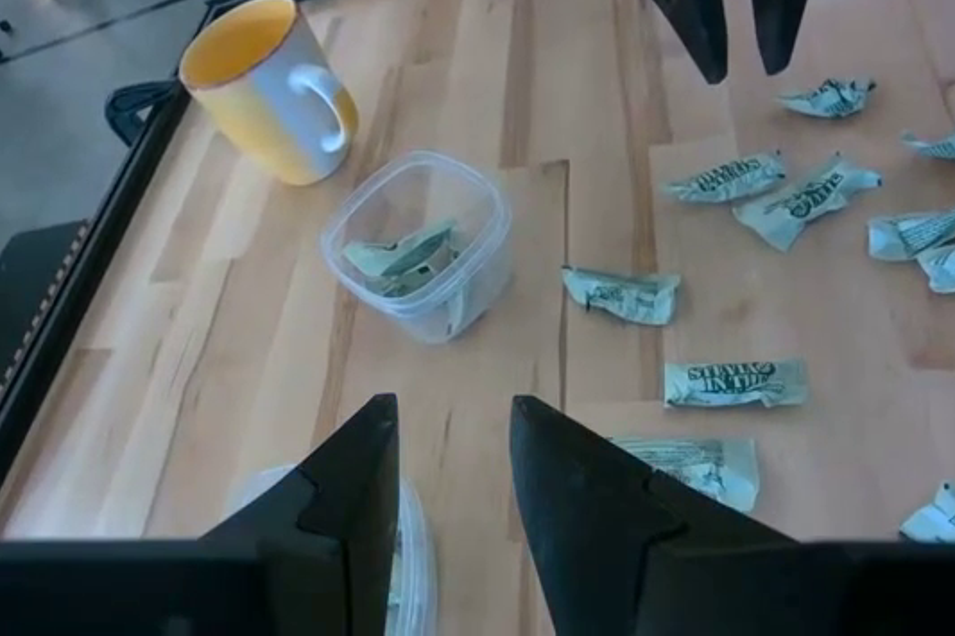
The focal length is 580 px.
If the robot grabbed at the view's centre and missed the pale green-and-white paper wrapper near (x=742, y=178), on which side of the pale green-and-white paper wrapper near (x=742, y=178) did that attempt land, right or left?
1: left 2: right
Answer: 1
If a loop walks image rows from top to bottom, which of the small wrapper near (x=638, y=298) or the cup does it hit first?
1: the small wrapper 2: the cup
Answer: 2
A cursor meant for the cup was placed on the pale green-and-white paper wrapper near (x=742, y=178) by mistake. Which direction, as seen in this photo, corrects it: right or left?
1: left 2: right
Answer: 1
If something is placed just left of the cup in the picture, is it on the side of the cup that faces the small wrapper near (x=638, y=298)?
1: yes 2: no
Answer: 2
